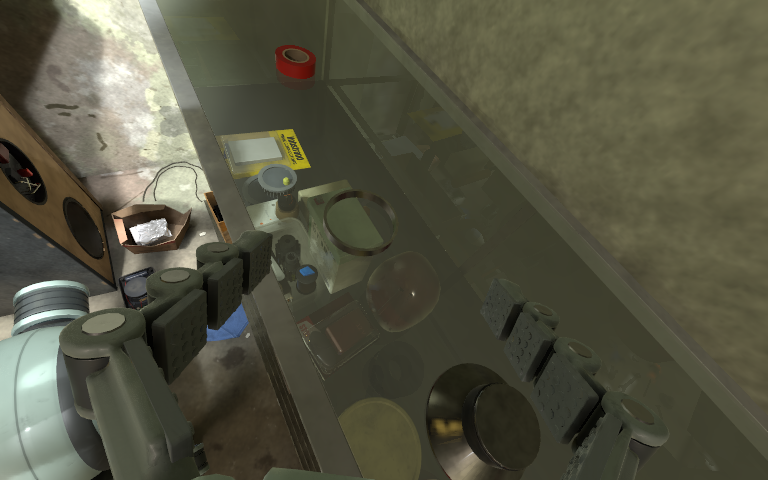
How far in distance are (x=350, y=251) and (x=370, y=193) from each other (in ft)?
0.272

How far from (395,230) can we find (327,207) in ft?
0.265

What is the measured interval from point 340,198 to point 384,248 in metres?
0.083

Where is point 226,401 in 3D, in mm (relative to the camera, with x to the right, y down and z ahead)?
(-512, 525, 907)

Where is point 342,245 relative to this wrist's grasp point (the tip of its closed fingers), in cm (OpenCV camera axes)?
(-4.3, -1.3, 14.4)

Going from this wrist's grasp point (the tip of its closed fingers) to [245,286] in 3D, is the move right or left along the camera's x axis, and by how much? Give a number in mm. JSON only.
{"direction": "left", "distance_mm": 60}

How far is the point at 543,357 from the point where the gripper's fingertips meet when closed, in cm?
7.9

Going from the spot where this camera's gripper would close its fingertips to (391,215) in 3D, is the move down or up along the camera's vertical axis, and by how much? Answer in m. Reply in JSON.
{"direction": "up", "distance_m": 0.048}

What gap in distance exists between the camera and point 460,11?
1.806ft

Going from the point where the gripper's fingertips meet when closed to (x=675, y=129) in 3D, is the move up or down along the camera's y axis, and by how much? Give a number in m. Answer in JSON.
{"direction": "up", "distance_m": 0.161}

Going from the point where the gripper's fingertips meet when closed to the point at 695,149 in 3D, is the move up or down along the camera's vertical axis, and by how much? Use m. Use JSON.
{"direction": "up", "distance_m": 0.132}

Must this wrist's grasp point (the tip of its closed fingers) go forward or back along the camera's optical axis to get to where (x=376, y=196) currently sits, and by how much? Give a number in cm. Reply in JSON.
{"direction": "forward", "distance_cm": 19.1}

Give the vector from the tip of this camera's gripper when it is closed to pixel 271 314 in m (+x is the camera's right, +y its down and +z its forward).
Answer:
(-0.100, 0.048, 0.100)

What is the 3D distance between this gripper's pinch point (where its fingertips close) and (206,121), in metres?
0.342

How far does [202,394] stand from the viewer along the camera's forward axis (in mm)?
901

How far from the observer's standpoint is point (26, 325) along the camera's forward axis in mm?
456

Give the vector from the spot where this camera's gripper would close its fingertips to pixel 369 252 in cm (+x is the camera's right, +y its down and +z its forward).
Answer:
(-1.5, -0.5, 15.0)

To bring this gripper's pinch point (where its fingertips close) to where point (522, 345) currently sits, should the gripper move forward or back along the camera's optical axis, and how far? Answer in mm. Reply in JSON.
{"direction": "back", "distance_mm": 33}

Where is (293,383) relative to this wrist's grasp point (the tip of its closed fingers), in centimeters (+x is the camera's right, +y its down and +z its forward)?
(-7.2, 9.8, 7.7)

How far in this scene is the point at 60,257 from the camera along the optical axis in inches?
30.40
